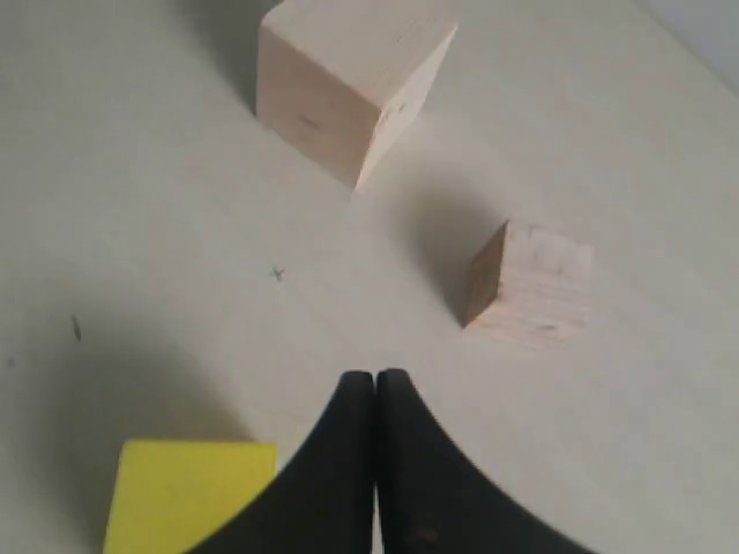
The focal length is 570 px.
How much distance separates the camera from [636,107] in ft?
1.445

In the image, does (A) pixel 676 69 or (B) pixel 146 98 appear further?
(A) pixel 676 69

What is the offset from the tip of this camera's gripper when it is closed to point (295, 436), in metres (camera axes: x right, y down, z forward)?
(-0.039, 0.061, 0.175)

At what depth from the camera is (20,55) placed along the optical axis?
354mm

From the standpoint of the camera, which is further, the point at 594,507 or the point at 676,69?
the point at 676,69

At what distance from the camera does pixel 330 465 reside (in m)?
0.079

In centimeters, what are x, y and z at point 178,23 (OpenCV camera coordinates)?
(-12.7, -15.5, 38.5)

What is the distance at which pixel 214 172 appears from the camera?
1.141 feet

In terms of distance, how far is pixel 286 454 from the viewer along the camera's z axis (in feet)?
0.956

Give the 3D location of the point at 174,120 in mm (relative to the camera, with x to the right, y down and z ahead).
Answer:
(-120, -84, 356)

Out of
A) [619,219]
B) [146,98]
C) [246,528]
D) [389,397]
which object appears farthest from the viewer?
[619,219]

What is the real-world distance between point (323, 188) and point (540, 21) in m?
0.241

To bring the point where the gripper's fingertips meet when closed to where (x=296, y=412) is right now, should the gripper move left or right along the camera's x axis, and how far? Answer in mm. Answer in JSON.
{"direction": "left", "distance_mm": 39}

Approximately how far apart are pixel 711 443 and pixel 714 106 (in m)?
0.269

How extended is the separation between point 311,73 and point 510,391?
209 millimetres

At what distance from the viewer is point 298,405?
0.302 m

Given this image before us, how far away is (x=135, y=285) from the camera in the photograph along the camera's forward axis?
31.2 centimetres

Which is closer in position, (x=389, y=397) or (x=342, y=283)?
(x=389, y=397)

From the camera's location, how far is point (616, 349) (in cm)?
35.3

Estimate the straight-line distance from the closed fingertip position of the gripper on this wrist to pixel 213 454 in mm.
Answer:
133

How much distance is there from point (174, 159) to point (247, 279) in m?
0.089

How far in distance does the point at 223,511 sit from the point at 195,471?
1.9cm

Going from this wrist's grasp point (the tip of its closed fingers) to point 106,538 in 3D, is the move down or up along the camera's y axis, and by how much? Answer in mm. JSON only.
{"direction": "down", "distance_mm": 70}

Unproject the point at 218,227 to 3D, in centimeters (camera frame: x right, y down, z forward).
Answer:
(-8.7, -1.6, 33.4)

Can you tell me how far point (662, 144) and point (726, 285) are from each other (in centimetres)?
11.4

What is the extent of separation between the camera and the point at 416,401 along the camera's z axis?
10.1cm

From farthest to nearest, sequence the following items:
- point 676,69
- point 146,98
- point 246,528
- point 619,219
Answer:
point 676,69, point 619,219, point 146,98, point 246,528
